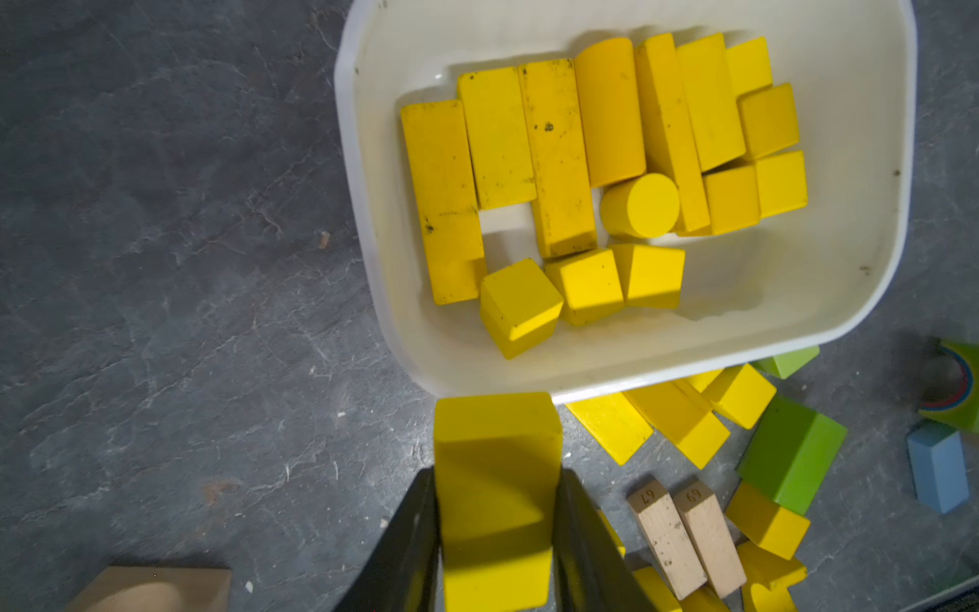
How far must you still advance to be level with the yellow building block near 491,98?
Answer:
~127 mm
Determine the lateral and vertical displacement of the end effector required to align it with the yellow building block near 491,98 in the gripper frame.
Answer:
1 mm left; 94 mm up
